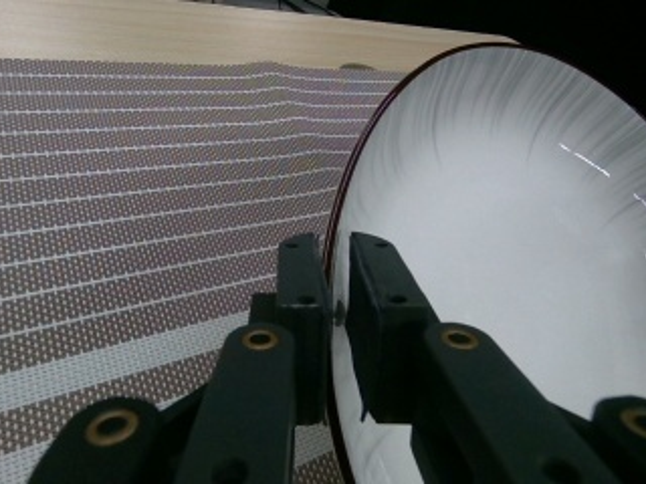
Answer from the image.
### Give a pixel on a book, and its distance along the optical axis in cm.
no book in view

### Can you see a plate?
yes

